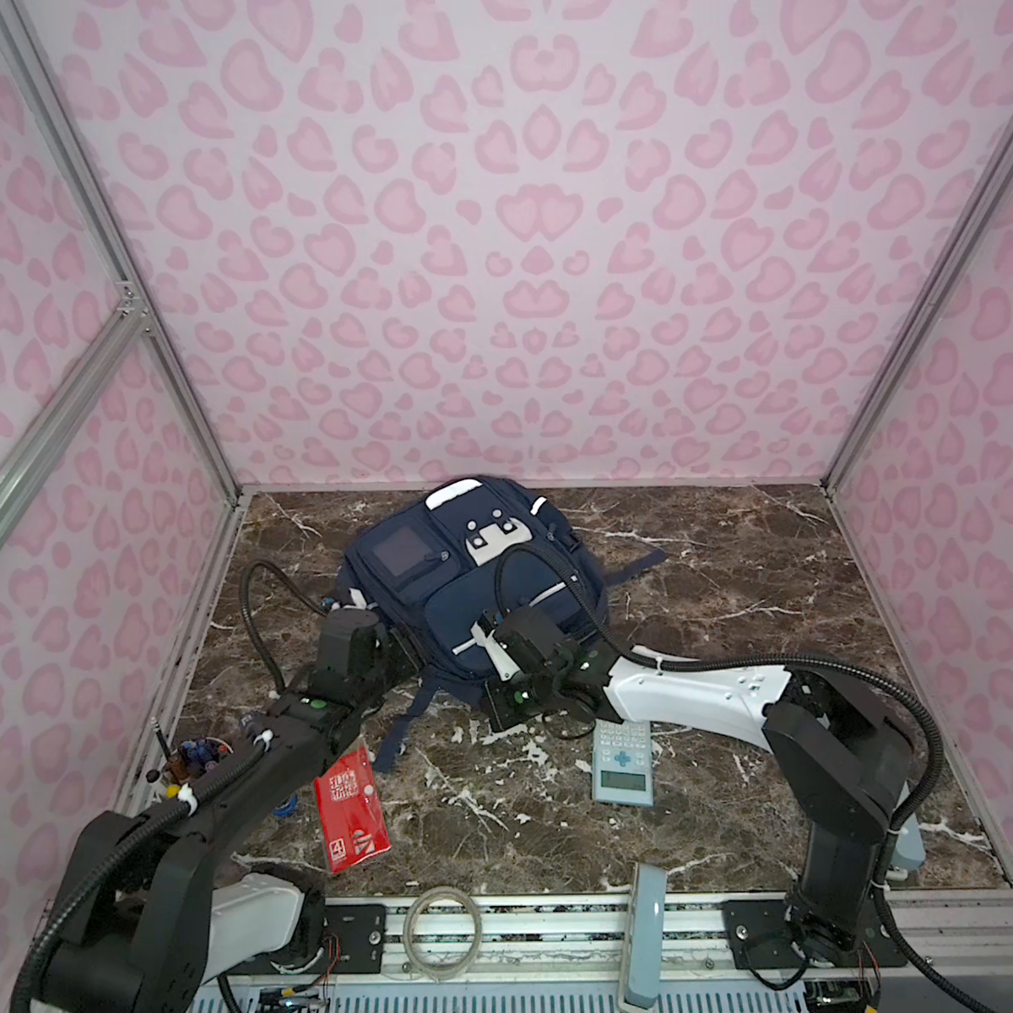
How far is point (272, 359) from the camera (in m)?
1.062
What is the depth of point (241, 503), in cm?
124.8
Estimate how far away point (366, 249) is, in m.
0.926
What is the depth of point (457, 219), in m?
0.896
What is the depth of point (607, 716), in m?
0.658
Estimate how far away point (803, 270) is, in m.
0.951
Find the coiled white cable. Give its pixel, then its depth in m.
(407, 924), 0.739 m
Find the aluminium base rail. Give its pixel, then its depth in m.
(523, 936), 0.761 m
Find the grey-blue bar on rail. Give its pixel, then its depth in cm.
(651, 881), 75.6 cm
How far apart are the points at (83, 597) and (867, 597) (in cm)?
120.3
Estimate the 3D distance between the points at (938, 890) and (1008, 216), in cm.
87.6
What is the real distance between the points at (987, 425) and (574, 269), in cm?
63.0
